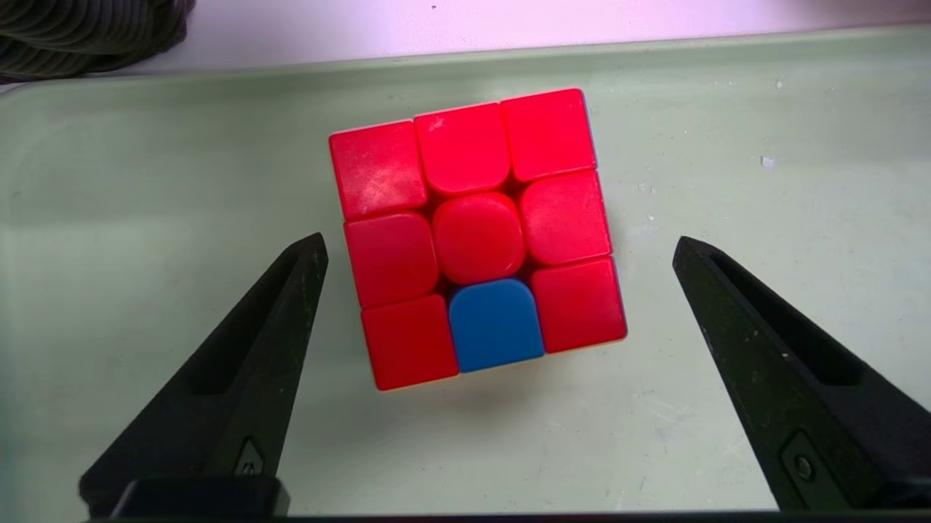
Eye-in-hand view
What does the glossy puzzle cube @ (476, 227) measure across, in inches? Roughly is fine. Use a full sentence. The glossy puzzle cube @ (476, 227) is roughly 2 in across.
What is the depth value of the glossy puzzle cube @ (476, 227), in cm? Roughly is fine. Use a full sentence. From the lens, the glossy puzzle cube @ (476, 227) is about 10 cm away.
